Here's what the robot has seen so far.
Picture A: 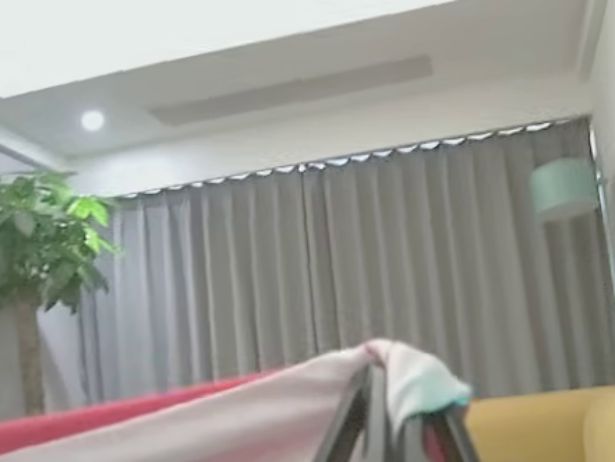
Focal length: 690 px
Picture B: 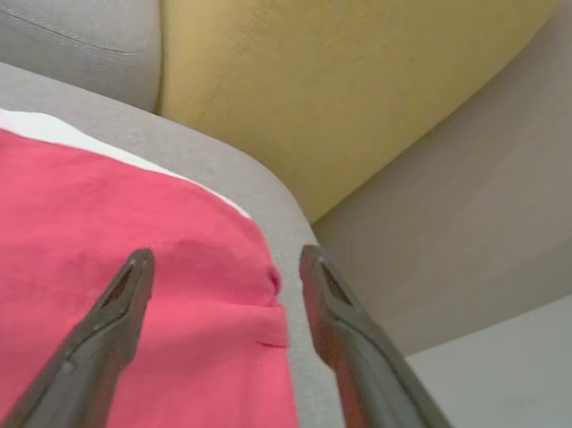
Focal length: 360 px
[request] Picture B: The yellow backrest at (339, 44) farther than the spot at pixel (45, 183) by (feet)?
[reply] roughly 0.6ft
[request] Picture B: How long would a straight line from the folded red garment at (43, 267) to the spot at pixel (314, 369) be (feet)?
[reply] roughly 0.5ft
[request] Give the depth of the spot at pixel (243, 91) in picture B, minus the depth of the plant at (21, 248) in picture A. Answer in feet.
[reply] -9.3ft
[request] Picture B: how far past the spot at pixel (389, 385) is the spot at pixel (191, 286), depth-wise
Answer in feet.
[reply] roughly 0.4ft
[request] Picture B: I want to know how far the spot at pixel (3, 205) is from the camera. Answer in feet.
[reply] roughly 0.5ft
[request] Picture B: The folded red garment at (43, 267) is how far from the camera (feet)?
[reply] roughly 0.5ft
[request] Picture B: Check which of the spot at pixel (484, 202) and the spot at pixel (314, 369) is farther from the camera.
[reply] the spot at pixel (484, 202)
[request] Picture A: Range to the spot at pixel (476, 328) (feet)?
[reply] roughly 11.3ft
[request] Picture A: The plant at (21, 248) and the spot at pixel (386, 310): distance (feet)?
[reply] roughly 5.7ft
